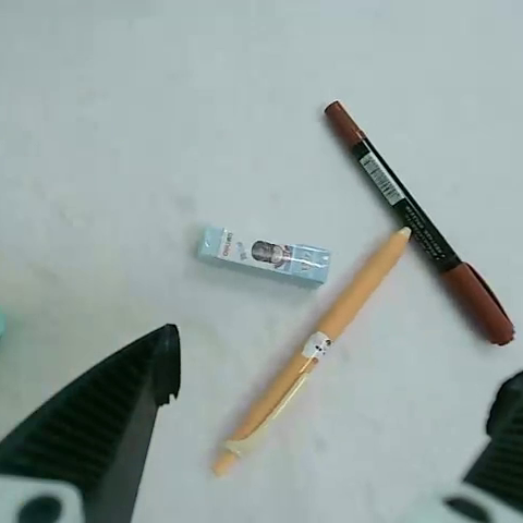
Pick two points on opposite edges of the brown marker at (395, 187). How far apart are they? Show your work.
True size ≈ 13.0 cm
Edge pixels: (333, 101), (507, 342)
Size in the image = √((507 - 333)² + (342 - 101)²) = 297 px
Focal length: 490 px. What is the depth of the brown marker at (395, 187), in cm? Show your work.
Distance = focal length · true size / size in the image = 490 · 13.0 / 297 = 21.4 cm
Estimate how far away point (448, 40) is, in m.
0.242
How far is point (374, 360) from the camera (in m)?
0.215
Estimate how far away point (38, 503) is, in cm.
7.2
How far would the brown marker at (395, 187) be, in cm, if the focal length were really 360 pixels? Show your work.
Distance = focal length · true size / size in the image = 360 · 13.0 / 297 = 15.8 cm
